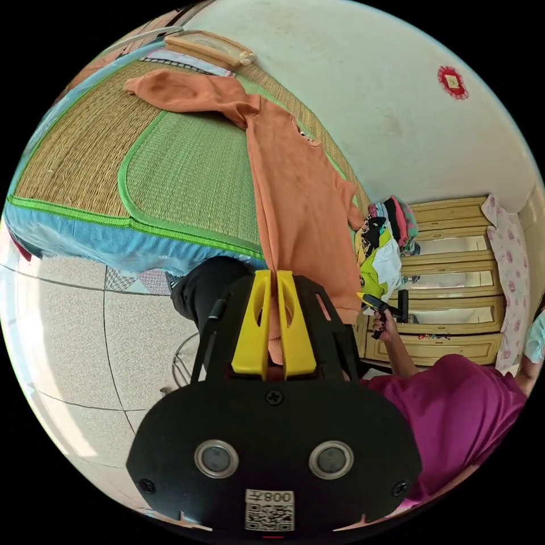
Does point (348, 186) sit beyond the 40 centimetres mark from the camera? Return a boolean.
true
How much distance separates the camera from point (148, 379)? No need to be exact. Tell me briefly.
Looks like 59 centimetres.
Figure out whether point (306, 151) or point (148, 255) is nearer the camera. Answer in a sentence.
Point (148, 255) is closer.
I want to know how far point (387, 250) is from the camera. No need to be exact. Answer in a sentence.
I'd estimate 79 centimetres.
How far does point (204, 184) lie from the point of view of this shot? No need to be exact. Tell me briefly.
About 27 centimetres from the camera.
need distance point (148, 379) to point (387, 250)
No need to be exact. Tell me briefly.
Roughly 154 centimetres.
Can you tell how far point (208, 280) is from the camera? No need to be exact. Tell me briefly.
29 centimetres.
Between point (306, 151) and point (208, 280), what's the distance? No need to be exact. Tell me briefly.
Somewhere around 61 centimetres.
